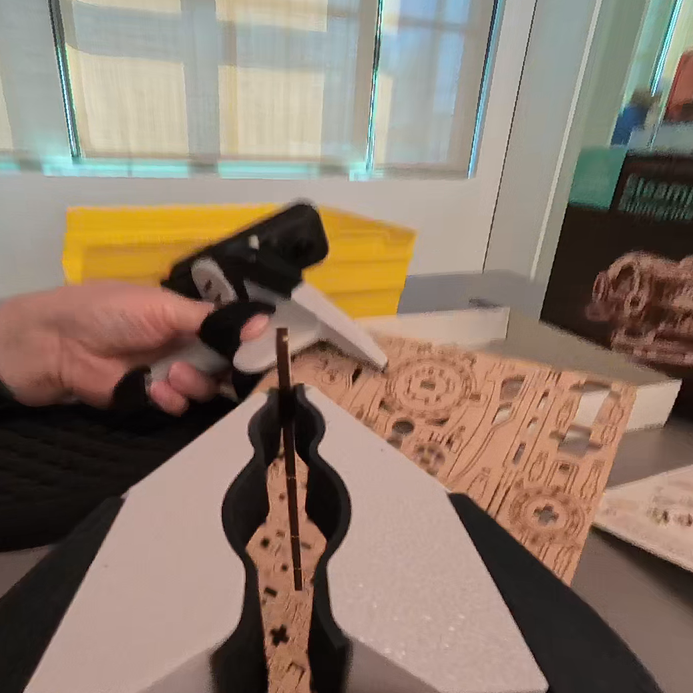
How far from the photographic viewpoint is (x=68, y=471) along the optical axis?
26.0 cm

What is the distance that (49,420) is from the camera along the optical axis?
0.303m

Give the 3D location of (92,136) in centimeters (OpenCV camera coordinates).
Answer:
(-117.0, -91.4, 253.8)

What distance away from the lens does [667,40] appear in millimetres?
3927

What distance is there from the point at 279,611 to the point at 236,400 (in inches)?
5.78

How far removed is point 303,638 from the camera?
0.603 ft

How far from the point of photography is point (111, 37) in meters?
2.488

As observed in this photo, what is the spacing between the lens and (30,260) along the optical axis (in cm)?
246.2

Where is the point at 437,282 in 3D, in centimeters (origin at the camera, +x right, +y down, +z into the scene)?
(11.9, -7.6, 78.8)

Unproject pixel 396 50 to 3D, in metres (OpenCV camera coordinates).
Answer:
(0.223, -1.481, 3.175)

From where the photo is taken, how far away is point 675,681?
197mm

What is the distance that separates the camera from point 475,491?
0.204 m

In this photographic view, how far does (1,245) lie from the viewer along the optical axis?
239.1 centimetres
